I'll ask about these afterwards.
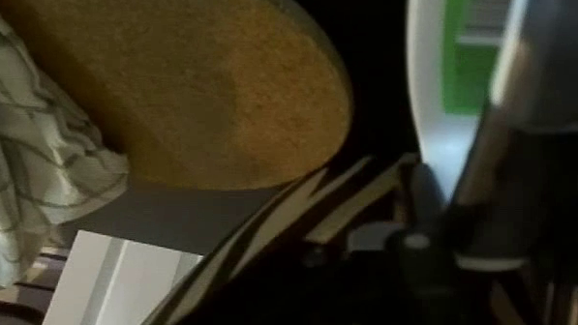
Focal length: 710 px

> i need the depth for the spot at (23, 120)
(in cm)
31.5 centimeters.
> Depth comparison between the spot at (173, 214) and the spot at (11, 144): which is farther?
The spot at (173, 214).
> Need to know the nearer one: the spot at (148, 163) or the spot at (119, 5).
The spot at (119, 5).
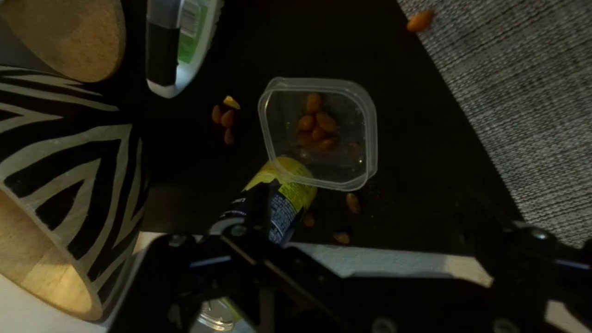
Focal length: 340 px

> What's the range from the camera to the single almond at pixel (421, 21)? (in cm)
20.1 centimeters.
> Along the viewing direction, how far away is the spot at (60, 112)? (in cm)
29.8 centimeters.
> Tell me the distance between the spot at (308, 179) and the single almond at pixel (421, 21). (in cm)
14.6 centimeters.
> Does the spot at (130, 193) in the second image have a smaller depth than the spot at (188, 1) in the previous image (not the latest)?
No.
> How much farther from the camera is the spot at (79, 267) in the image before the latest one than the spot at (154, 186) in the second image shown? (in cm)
89.1 centimeters.
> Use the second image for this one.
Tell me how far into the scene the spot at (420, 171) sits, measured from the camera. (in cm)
26.5 centimeters.
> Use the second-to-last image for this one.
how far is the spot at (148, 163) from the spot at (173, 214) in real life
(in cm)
8.2 centimeters.
